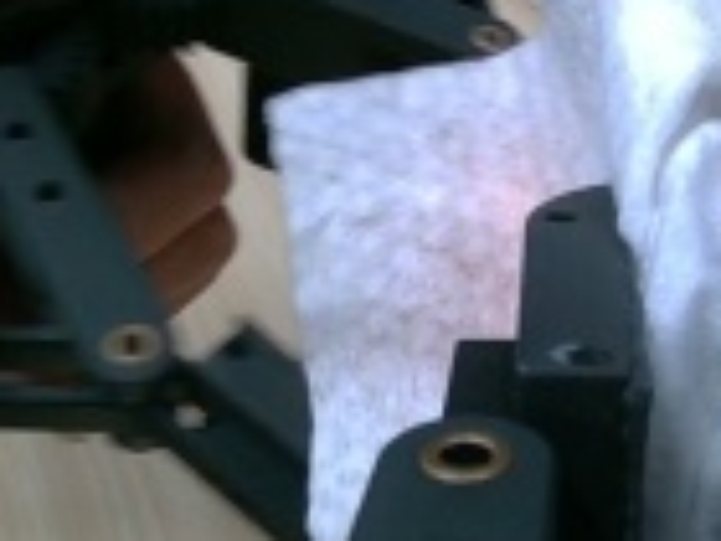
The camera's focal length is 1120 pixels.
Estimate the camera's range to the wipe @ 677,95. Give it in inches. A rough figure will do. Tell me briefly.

The wipe @ 677,95 lies at roughly 4in from the camera.

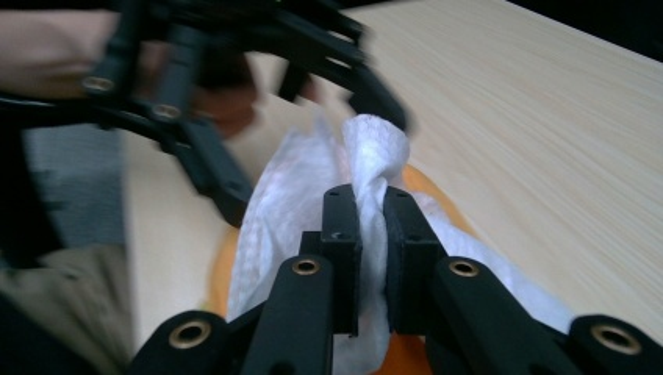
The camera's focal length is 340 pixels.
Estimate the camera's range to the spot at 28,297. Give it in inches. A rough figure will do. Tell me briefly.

The spot at 28,297 lies at roughly 11in from the camera.

